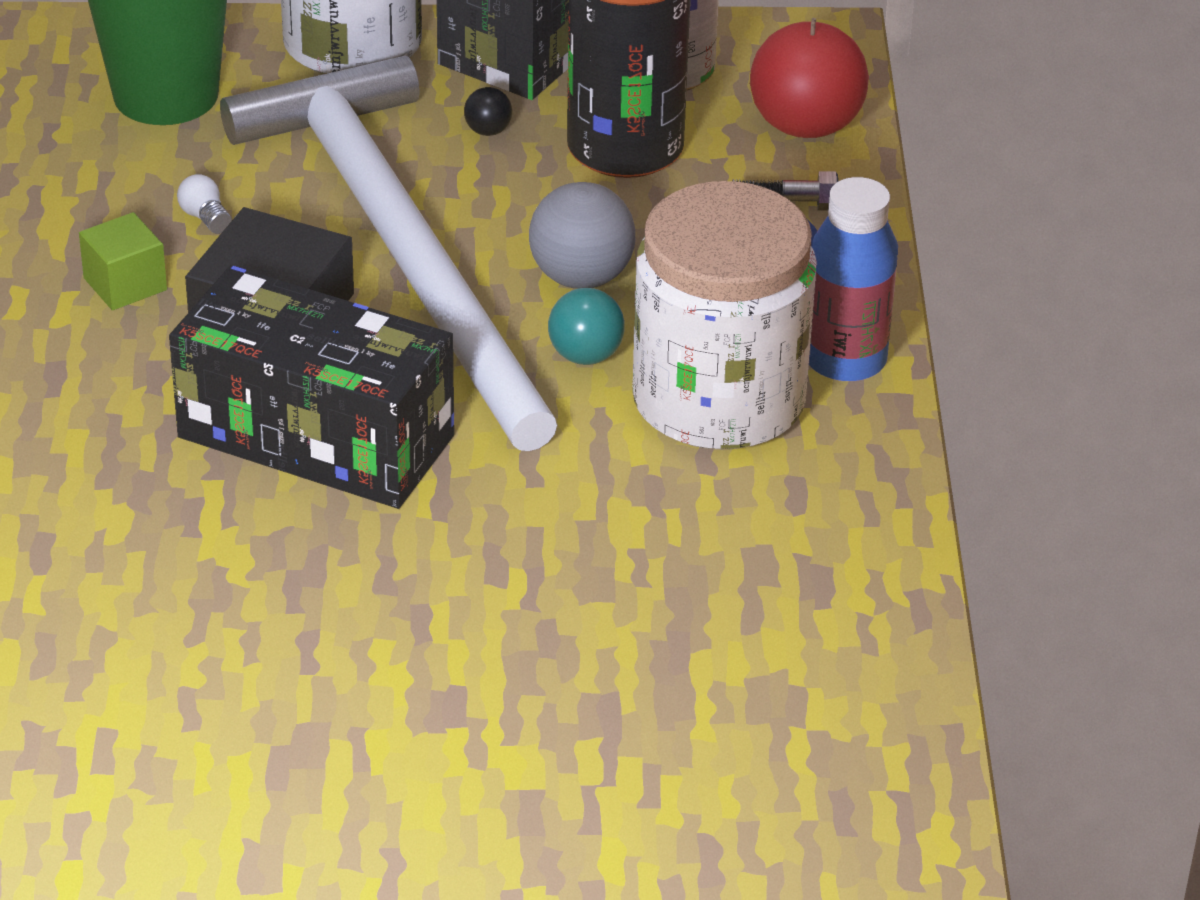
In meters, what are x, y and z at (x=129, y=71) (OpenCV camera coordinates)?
(-0.263, -0.211, 1.842)

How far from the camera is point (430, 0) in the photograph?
3581mm

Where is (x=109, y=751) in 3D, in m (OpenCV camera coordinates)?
(-0.223, 0.137, 1.503)

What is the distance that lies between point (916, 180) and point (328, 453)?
5.929 ft

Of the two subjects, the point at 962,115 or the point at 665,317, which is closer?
the point at 665,317

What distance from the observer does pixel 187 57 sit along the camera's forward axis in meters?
1.836

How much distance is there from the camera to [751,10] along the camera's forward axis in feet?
6.453

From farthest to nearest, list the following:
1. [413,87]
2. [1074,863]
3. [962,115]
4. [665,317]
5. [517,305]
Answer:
1. [962,115]
2. [1074,863]
3. [413,87]
4. [517,305]
5. [665,317]

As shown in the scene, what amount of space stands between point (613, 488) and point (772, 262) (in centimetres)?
14.1

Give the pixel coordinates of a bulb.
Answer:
(203,202)

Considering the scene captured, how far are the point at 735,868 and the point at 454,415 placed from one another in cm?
33.2

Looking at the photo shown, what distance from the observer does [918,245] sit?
10.732 ft

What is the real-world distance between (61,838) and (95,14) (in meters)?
0.553

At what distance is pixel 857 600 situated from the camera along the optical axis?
1.587 m

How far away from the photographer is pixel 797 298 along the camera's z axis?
1615 mm

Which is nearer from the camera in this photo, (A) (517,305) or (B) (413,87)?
(A) (517,305)

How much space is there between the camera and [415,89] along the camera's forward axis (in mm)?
1873

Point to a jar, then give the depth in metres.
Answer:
[723,315], 1.603 metres

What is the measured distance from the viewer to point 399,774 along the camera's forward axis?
4.907ft
